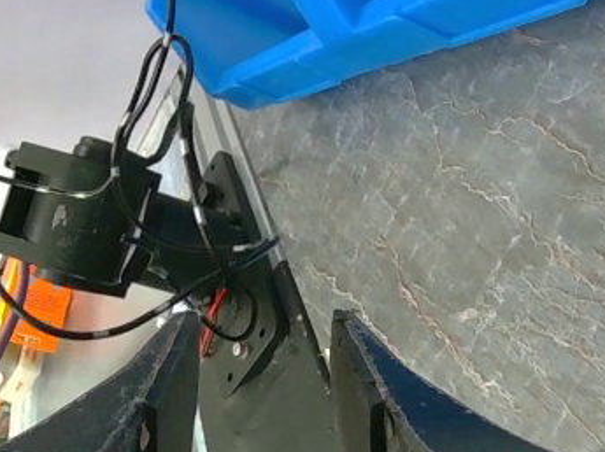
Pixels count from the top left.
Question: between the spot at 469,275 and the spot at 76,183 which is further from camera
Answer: spot at 76,183

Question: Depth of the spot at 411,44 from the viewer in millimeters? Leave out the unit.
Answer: 315

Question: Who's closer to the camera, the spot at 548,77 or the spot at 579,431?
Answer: spot at 579,431

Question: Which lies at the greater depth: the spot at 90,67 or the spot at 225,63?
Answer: spot at 90,67

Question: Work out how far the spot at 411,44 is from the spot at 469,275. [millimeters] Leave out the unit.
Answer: 108

